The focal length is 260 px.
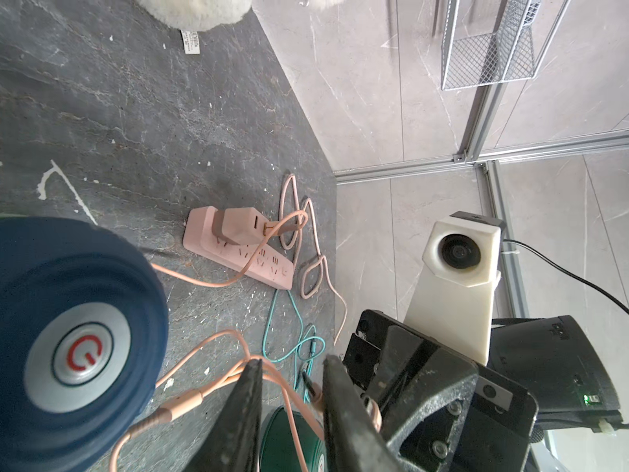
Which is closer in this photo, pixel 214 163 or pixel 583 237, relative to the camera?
pixel 214 163

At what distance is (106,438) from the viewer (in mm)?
84

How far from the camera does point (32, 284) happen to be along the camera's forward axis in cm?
6.7

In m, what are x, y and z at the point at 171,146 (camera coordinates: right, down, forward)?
(-0.142, -0.083, 0.247)

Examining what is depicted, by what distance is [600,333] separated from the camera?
0.687 m

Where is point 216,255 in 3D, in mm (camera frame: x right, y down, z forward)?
(-104, 19, 272)

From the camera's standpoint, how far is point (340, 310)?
2.785ft

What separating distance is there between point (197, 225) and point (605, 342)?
92.6 centimetres

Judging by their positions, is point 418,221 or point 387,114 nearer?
point 387,114

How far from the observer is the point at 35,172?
0.147 meters

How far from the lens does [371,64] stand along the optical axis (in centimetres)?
55.5

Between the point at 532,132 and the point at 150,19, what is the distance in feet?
2.984

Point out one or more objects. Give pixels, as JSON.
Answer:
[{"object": "pink power strip", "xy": [238, 249]}, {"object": "pink cable", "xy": [284, 384]}]

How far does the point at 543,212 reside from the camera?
777mm

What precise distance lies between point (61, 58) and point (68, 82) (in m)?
0.014

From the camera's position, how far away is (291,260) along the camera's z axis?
52.0cm

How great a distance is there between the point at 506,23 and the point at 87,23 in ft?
1.850

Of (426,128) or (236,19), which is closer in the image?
(236,19)
